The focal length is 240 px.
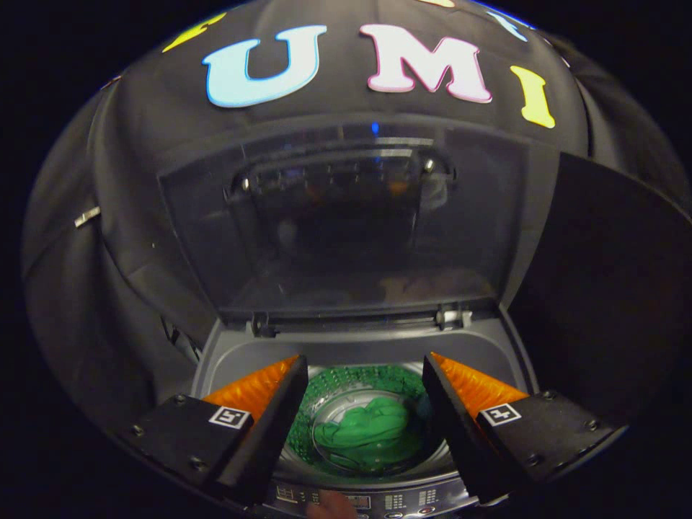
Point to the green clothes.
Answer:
(371, 432)

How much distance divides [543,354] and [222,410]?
303 millimetres

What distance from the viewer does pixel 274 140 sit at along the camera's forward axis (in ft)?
1.48

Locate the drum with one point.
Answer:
(360,382)

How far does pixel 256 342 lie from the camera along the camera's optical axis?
0.795 feet

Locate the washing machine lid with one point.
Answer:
[346, 224]

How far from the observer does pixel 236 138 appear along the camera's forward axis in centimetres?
43.2

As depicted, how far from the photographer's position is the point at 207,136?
1.356ft

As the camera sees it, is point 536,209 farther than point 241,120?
Yes

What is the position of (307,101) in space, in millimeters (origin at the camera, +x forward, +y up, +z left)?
(405, 404, 96)

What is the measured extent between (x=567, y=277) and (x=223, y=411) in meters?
0.29

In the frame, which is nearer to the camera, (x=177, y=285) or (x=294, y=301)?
(x=294, y=301)

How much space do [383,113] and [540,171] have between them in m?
0.55

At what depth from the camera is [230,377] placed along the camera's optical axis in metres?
0.22

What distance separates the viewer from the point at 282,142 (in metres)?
0.46

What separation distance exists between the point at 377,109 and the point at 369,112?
2.0 centimetres

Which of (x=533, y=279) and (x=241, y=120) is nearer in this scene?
(x=533, y=279)

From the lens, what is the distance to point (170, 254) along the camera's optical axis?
0.57 metres

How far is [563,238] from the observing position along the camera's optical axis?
162 mm

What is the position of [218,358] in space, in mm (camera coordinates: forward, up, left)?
(225, -130, 154)
